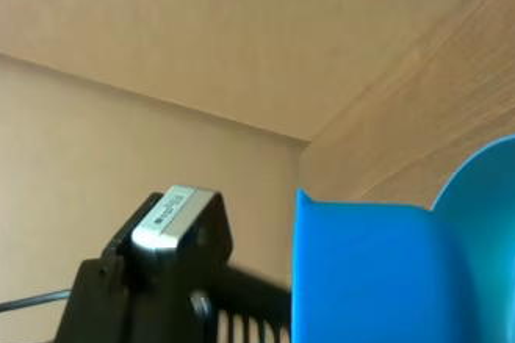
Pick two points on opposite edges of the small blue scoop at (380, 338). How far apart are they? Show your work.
Actual span ≈ 4.2 cm
Opposite edges: (293, 338), (478, 338)
Span in the image = 478 − 293 = 185 px
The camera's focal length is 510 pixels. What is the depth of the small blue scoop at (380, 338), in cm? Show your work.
Distance from the camera = focal length × actual span ÷ span in the image = 510 × 4.2 ÷ 185 = 11.6 cm
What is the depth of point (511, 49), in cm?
43.7
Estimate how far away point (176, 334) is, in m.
0.149
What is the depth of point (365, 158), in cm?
70.1
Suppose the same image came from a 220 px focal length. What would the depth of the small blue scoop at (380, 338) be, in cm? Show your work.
Distance from the camera = focal length × actual span ÷ span in the image = 220 × 4.2 ÷ 185 = 5.0 cm
